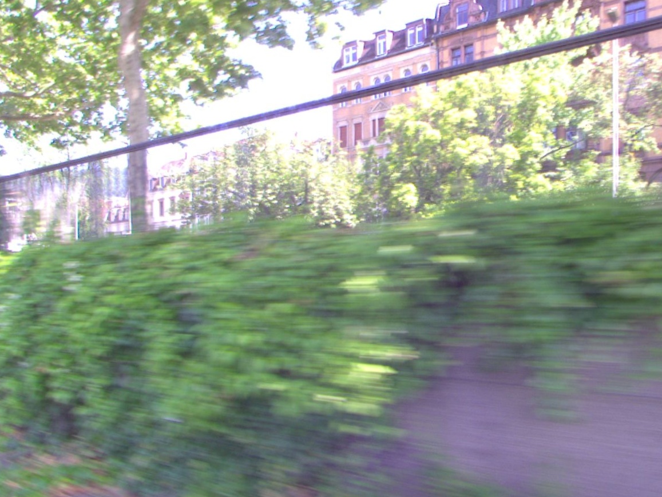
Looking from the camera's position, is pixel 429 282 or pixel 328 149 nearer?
pixel 429 282

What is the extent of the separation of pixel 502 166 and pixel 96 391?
316 cm

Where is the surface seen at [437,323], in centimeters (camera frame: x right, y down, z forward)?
(58, 39, 295)

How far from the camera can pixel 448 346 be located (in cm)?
295

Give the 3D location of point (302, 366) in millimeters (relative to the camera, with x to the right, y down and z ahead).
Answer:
(-148, 610, 3011)

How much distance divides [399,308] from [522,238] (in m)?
0.68

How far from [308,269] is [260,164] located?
1.31 metres

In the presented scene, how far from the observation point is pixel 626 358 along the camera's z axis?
2481 millimetres

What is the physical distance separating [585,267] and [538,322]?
0.34 metres

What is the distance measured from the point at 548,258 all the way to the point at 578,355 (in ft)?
1.70

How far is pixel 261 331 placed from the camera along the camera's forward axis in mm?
3187

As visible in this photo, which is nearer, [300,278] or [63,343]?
[300,278]

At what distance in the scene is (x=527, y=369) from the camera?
274 cm

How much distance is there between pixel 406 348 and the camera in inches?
117

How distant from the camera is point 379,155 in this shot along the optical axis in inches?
144

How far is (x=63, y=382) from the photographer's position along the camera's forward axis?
14.7ft

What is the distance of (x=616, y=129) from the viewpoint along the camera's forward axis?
2.71 metres

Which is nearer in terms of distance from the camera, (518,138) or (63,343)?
(518,138)

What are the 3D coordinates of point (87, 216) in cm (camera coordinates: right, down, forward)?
(-228, -27, 573)

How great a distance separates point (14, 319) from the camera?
16.5 feet

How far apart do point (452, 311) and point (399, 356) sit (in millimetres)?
457

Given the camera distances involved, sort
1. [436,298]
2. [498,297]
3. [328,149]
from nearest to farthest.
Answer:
[498,297] < [436,298] < [328,149]

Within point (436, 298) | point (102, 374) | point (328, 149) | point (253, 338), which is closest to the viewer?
point (436, 298)
